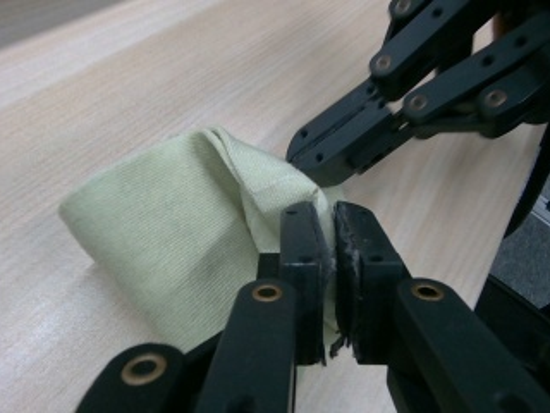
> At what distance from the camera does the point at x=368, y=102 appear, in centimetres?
Roughly 12.7 centimetres
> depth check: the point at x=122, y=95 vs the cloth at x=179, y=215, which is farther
The point at x=122, y=95
